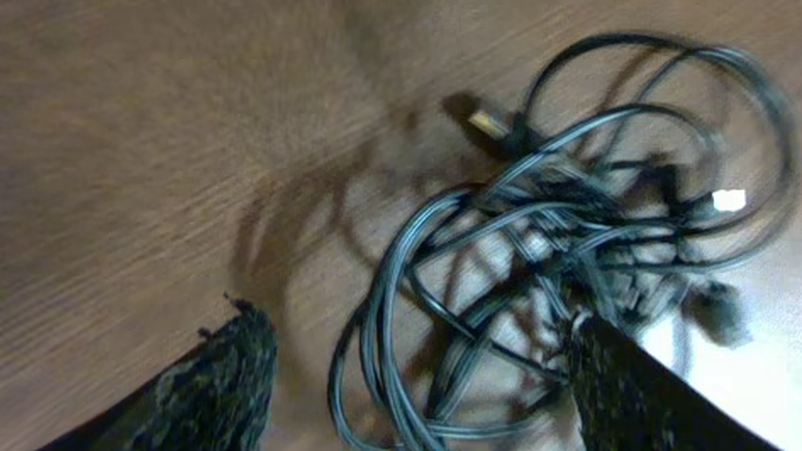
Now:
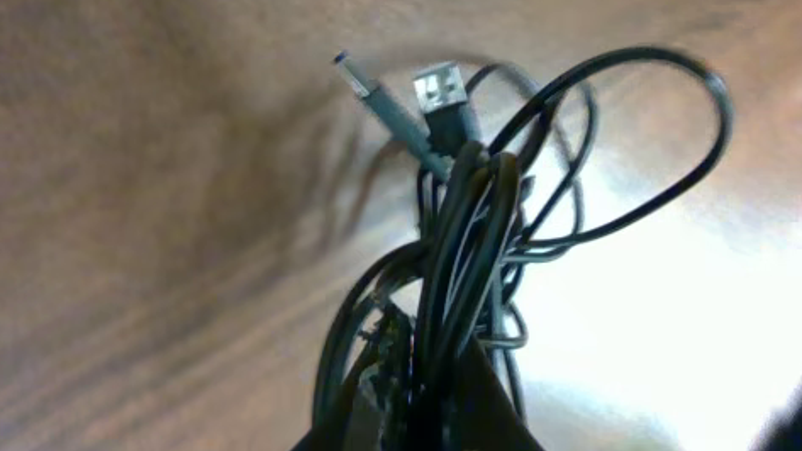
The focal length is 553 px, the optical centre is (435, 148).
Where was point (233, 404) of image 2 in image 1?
out of view
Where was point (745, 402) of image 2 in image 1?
out of view
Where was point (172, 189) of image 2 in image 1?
hidden
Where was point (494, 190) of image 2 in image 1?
on the gripper
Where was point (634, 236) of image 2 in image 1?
[767, 360]
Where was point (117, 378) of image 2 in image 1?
out of view
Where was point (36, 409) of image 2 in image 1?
out of view
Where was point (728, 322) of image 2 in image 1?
out of view
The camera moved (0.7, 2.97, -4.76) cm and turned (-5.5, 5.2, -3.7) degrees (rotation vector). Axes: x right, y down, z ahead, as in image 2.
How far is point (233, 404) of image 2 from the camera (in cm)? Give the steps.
In image 1: out of view, so can't triangulate
Depth ~ 20.1 cm
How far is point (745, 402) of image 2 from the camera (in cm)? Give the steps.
In image 1: out of view, so can't triangulate
Depth ~ 39.2 cm
